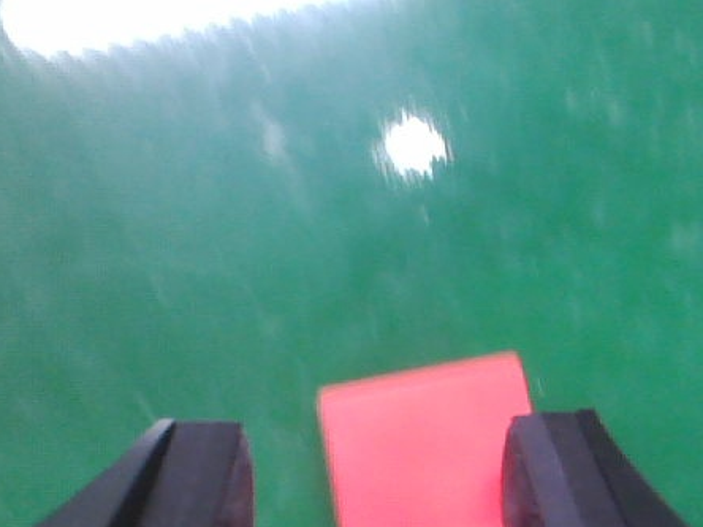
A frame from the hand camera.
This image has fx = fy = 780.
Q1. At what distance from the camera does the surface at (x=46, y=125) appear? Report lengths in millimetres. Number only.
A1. 184

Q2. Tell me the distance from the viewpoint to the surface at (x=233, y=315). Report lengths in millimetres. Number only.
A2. 175

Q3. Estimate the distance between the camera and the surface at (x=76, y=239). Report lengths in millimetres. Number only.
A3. 177

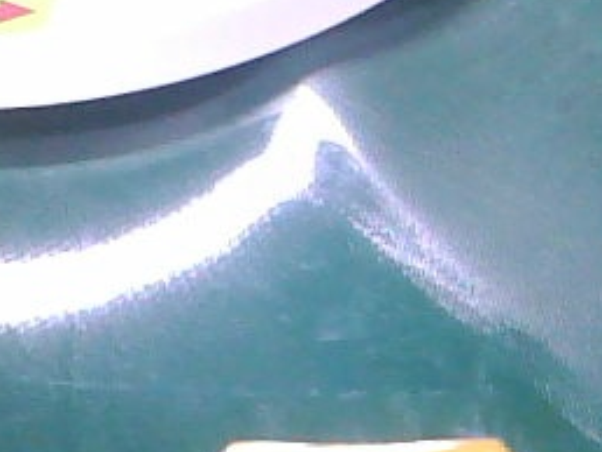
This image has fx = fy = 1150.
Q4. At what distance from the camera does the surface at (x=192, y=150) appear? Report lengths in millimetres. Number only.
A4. 467

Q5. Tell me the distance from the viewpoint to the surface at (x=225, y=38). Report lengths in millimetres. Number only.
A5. 466

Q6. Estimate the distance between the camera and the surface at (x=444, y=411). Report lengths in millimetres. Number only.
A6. 397

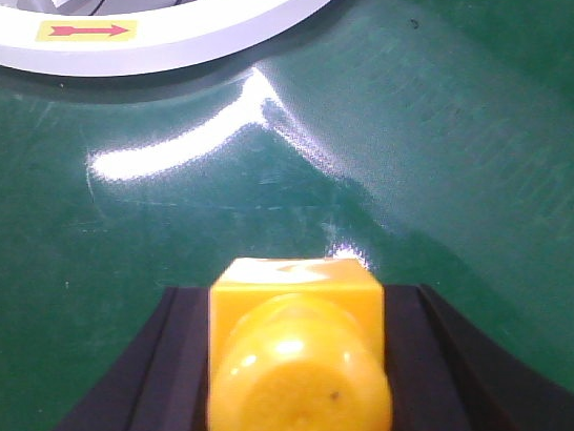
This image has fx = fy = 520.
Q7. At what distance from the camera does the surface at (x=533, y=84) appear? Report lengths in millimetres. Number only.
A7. 445

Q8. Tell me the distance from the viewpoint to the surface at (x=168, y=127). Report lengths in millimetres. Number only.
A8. 439

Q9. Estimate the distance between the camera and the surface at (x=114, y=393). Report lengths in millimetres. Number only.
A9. 79

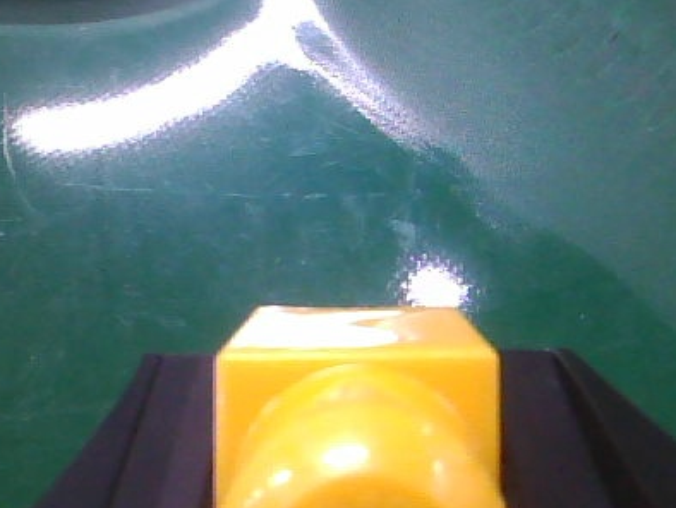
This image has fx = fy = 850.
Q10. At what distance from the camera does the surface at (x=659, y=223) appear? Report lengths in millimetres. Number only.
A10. 387

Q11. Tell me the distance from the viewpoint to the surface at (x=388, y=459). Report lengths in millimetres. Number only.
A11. 82

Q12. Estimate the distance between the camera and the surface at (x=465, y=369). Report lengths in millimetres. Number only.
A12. 96

